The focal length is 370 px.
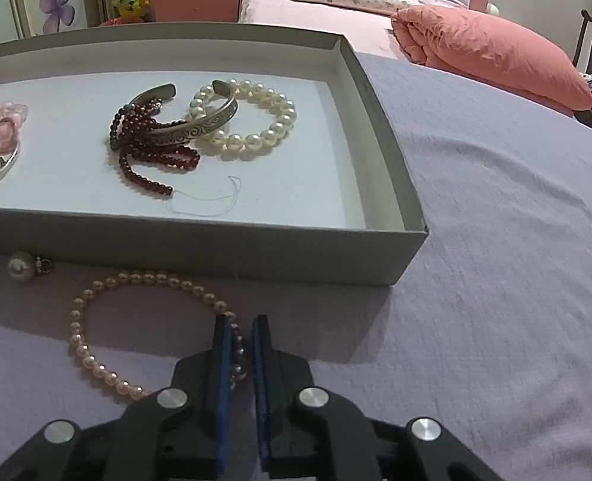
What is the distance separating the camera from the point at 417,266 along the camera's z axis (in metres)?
0.16

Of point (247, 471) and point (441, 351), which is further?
point (441, 351)

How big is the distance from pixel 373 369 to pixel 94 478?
9.9cm

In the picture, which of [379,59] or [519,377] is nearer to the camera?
[519,377]

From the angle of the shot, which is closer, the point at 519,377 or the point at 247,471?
the point at 247,471

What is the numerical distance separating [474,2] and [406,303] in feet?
7.82

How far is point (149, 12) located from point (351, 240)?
6.737ft

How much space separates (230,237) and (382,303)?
69mm

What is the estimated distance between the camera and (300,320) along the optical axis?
135 mm

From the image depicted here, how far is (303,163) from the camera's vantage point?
0.19 meters

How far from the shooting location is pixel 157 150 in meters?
0.18

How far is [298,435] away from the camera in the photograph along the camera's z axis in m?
0.07

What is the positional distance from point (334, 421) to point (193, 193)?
0.414 feet

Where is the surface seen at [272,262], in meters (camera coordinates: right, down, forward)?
(-0.008, 0.008, 0.131)

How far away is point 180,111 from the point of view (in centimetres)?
20.9

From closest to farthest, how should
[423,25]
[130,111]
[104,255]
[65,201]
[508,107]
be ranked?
[104,255]
[65,201]
[130,111]
[508,107]
[423,25]

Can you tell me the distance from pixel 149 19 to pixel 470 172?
2.01 m

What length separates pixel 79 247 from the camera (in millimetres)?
121

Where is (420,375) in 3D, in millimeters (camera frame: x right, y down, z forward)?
(49, 51, 127)

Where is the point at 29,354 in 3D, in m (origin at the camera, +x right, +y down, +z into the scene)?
(-0.097, 0.044, 0.104)

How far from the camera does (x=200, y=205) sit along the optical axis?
16.2 centimetres

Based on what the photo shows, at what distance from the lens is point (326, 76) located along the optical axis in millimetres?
258

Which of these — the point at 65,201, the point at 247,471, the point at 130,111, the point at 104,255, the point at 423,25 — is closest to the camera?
the point at 247,471
